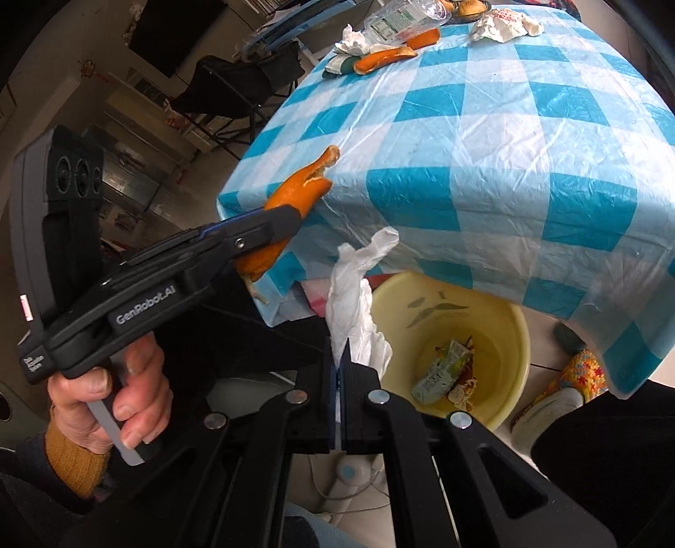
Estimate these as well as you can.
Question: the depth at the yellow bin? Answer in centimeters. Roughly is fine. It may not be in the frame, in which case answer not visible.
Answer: 22cm

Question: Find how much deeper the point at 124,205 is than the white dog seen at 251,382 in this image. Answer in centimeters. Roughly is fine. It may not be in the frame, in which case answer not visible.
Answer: not visible

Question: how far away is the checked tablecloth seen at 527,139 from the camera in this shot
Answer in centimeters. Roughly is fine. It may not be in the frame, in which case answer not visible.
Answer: 10cm

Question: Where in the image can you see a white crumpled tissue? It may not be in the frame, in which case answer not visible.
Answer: 354,303

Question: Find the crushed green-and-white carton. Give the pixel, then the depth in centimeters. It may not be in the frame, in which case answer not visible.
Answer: 441,370, 40cm

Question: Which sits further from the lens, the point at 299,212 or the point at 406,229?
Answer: the point at 406,229

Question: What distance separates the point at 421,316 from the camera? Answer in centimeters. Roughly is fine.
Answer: 40cm

